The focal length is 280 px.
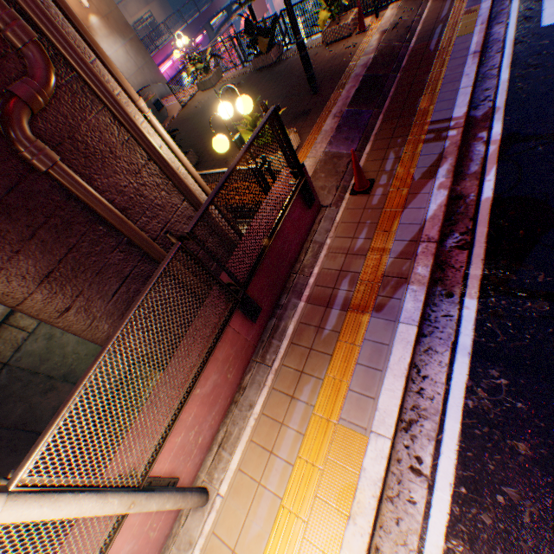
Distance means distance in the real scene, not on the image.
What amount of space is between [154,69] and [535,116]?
2467cm

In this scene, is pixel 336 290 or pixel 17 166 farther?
pixel 336 290

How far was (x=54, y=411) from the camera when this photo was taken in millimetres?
11367

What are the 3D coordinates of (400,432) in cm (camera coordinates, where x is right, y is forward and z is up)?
(141, 317, -178)

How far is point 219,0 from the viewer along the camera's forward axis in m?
29.7

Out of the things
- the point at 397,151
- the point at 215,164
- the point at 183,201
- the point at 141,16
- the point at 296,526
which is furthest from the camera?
the point at 141,16

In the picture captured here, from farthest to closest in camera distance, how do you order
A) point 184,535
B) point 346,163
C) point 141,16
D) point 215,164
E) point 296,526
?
point 141,16 → point 215,164 → point 346,163 → point 184,535 → point 296,526

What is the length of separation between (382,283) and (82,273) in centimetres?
410

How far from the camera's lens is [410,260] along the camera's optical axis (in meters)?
4.10

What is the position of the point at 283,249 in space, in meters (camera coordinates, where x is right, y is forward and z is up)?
(0.11, 4.60, 0.45)

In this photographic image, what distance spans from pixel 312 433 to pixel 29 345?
1205 centimetres

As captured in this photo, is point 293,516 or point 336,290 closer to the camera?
point 293,516

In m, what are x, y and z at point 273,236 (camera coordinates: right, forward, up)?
(-0.06, 3.99, 0.58)

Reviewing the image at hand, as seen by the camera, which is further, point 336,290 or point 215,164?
point 215,164

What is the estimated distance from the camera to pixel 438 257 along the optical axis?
4.15 meters

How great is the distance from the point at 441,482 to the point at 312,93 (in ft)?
30.5

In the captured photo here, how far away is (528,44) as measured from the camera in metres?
6.02

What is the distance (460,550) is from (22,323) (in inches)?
528

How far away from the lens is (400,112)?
246 inches

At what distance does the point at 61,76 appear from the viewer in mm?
3156

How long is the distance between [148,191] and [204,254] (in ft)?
4.78

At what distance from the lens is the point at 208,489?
11.4 ft

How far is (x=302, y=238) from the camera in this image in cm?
506
